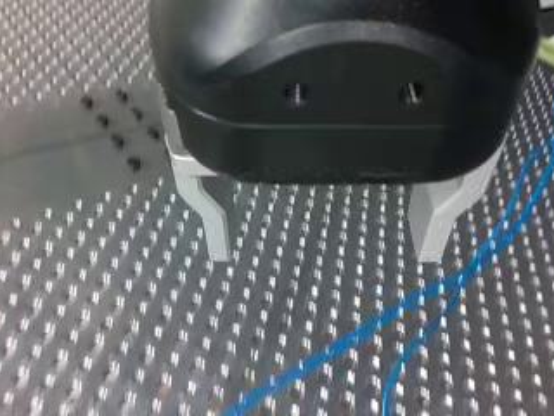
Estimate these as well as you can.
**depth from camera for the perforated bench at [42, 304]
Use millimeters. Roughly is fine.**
304

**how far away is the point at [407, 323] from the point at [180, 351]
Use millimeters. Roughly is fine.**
143

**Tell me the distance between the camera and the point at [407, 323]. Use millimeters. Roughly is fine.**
332

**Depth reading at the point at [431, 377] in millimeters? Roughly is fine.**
306

